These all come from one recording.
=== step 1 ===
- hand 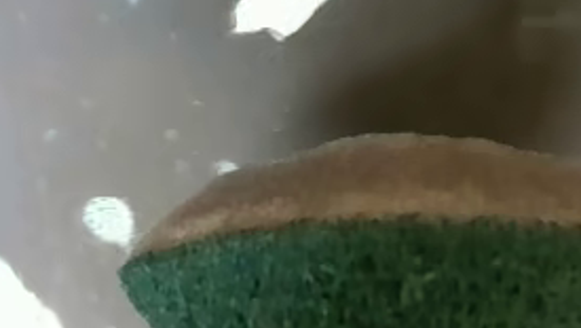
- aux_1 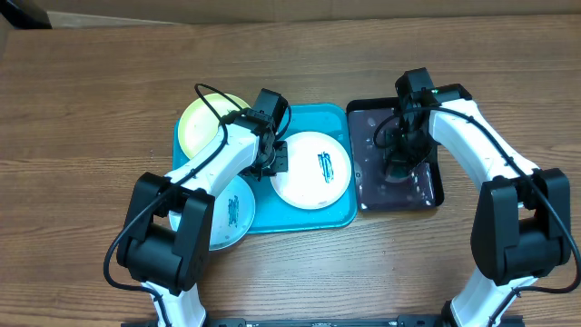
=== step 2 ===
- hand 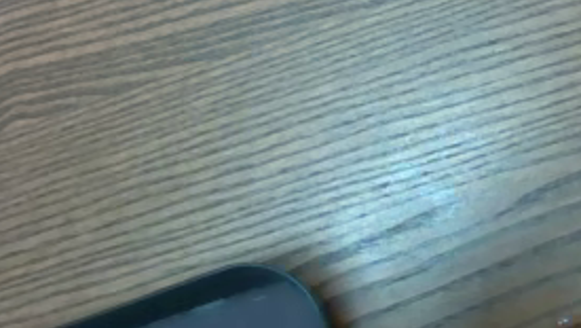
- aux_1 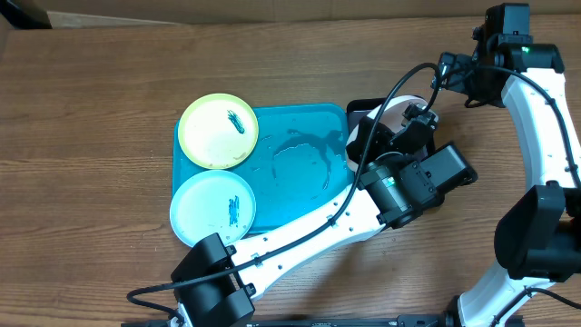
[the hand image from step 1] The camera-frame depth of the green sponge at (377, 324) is 6.6cm.
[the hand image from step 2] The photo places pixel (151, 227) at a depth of 27.2cm.
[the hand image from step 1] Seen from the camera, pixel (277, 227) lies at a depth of 7.0cm.
